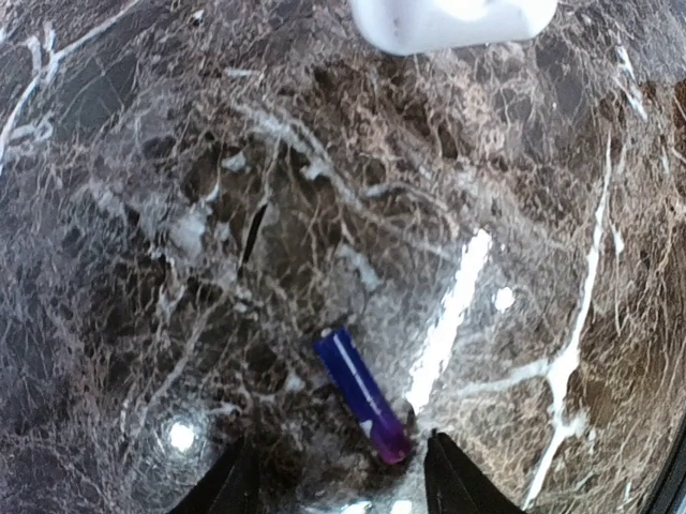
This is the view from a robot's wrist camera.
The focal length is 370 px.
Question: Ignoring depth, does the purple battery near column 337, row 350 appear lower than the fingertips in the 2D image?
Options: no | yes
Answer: no

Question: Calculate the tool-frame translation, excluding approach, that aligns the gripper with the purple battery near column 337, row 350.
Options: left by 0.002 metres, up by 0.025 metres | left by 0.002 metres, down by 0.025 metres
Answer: left by 0.002 metres, up by 0.025 metres

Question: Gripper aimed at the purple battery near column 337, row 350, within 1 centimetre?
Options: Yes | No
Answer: No

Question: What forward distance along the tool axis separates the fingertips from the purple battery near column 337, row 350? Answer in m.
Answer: 0.016 metres

